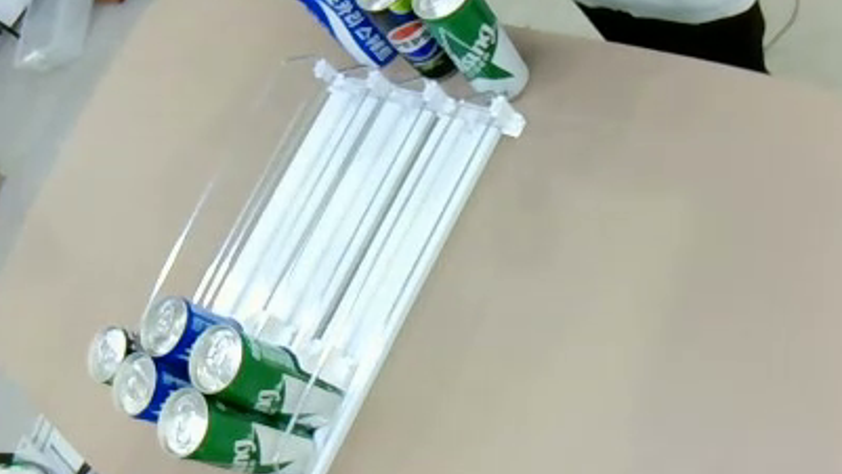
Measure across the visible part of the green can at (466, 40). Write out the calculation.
True span ~ 4.9 cm
Endpoints: (449, 53), (496, 18)
Apparent span = sqrt((496 - 449)**2 + (53 - 18)**2) = 59 px
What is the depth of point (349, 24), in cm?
70.3
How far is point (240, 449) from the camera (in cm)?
54.8
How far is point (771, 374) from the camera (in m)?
0.500
